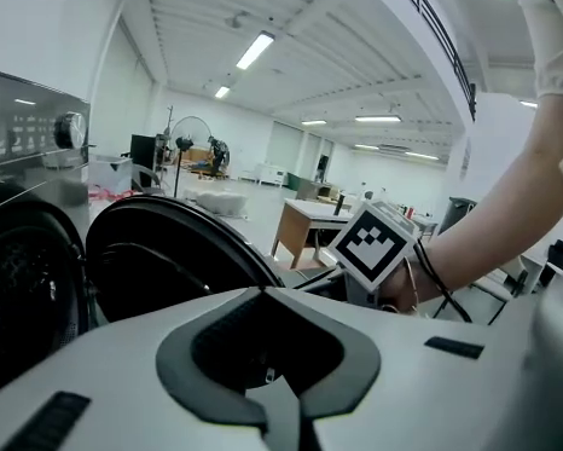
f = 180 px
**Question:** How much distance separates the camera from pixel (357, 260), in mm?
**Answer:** 182 mm

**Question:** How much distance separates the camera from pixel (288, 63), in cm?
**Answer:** 253.5 cm

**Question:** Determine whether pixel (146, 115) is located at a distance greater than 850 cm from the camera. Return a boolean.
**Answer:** false

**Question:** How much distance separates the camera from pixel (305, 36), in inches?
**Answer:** 68.0 in

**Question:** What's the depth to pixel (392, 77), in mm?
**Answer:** 2225 mm

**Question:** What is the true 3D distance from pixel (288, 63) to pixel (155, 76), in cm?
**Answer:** 349.9 cm

